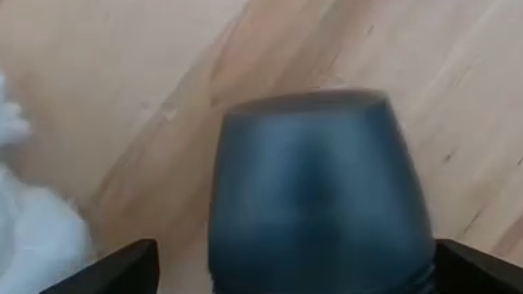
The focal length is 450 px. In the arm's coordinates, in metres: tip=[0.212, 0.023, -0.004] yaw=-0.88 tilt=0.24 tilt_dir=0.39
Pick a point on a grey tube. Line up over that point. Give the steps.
Grey tube: pixel (319, 257)
Spot straight below the gripper: (298, 263)
Gap right in the image ≈ -0.001 m
Gap up in the image ≈ 0.010 m
Image right, in the arm's axes = (cos(yaw), sin(yaw)) = (cos(-0.88), sin(-0.88)) = (0.637, -0.771)
Image up, in the arm's axes = (-sin(yaw), cos(yaw)) = (0.771, 0.637)
Move = gap right · image right + gap up · image up = -0.001 · (0.637, -0.771) + 0.010 · (0.771, 0.637) = (0.007, 0.007) m
Target = tip + move = (0.212, 0.023) + (0.007, 0.007) = (0.219, 0.030) m
Length of the move = √(0.007² + 0.007²) = 0.010 m
Lined up before the move (within 0.02 m)? 0.010 < 0.02, so yes
